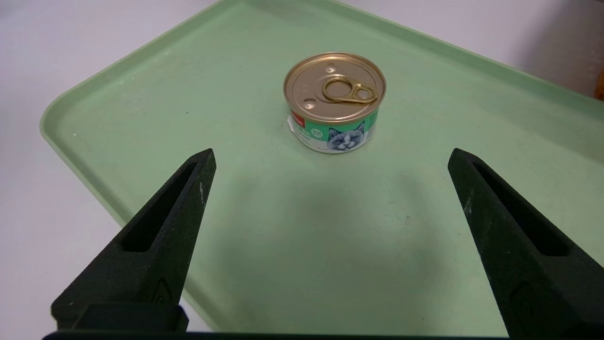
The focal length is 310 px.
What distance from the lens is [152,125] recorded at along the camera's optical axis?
0.782 ft

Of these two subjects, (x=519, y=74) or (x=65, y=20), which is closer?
(x=519, y=74)

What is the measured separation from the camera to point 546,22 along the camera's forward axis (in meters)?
0.285

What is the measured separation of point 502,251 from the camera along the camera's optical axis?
0.274ft

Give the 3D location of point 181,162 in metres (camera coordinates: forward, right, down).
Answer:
(0.216, -0.087, -0.007)

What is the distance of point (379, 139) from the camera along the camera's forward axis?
21.6 centimetres

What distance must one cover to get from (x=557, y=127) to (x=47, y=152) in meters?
0.377

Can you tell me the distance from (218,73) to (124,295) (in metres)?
0.237

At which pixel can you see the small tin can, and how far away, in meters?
(335, 101), 0.191 meters

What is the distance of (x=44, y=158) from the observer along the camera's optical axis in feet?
0.753

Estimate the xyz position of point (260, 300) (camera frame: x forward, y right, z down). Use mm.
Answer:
(163, -24, 68)

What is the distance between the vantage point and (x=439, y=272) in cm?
16.4

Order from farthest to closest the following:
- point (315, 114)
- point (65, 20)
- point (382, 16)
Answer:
1. point (65, 20)
2. point (382, 16)
3. point (315, 114)

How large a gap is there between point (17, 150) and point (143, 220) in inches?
9.35

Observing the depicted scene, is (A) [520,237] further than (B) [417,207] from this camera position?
No

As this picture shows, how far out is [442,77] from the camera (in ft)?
0.809

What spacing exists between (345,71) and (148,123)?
0.157 m

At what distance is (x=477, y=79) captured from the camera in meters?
0.243
